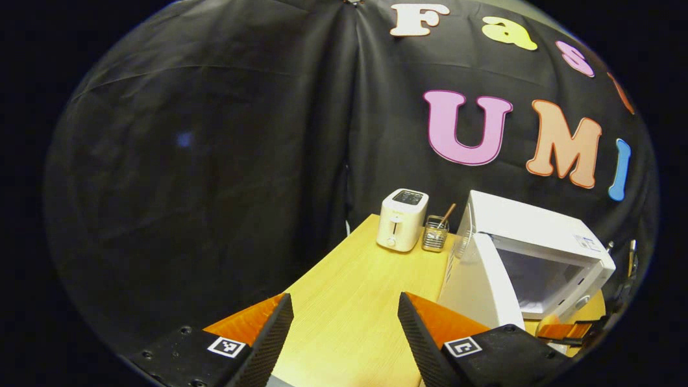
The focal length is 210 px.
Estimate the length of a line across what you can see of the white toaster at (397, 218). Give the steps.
Real size ~ 12.6 cm
Endpoints: (380, 215), (421, 224)
Size in pixels = sqrt((421 - 380)**2 + (224 - 215)**2) = 42 px
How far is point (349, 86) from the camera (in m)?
0.692
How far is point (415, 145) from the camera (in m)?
0.725
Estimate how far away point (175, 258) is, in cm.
34.9
